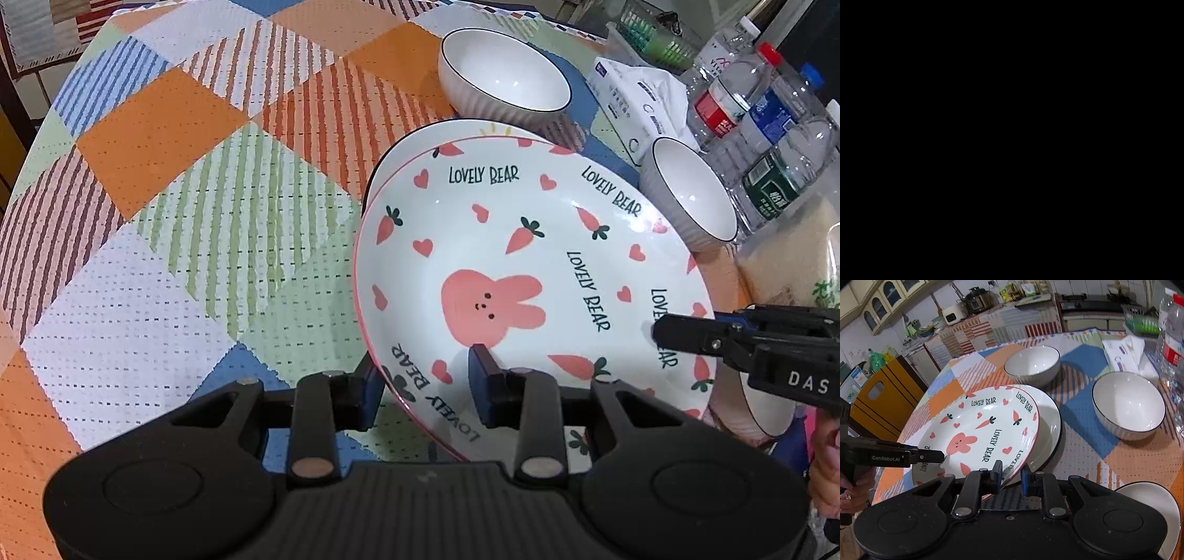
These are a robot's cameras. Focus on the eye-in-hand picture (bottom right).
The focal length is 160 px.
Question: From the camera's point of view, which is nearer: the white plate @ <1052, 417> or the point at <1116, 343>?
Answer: the white plate @ <1052, 417>

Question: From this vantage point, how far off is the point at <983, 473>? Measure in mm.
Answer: 100 millimetres

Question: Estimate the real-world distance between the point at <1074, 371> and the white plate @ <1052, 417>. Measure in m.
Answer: 0.182 metres

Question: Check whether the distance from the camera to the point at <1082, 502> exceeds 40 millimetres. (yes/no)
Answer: yes

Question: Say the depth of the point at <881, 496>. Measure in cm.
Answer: 32.0 centimetres

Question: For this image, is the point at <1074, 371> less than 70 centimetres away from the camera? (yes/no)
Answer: yes

